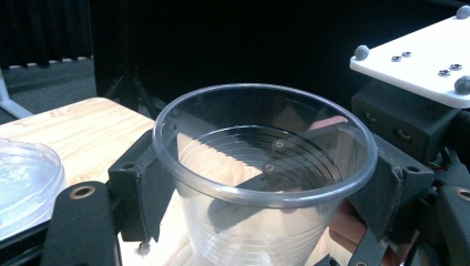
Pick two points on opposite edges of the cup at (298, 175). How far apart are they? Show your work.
Physical size ≈ 5.5 cm
Edge pixels: (173, 175), (370, 175)
Size in pixels = 370 − 173 = 197 px
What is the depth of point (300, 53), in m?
0.887
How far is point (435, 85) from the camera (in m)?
0.108
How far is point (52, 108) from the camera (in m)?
1.421
